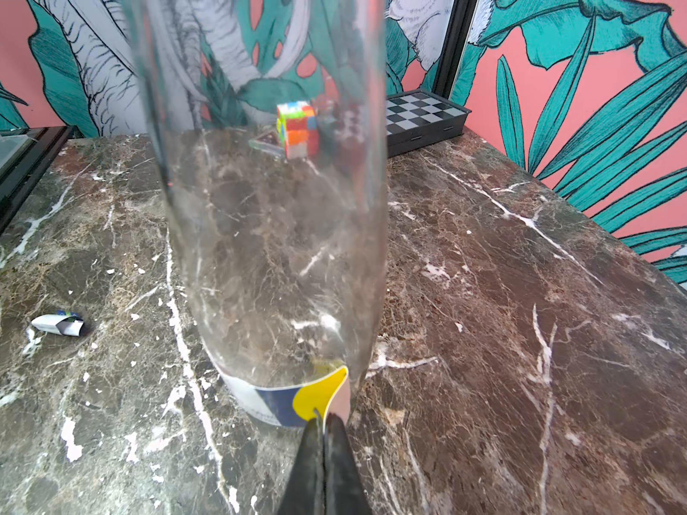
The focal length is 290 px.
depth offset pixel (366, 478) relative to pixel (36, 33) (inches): -8
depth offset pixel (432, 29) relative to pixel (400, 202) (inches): 8
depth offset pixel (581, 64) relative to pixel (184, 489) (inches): 10
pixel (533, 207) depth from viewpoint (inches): 16
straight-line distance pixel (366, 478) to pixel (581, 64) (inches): 21
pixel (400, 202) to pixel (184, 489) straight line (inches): 14
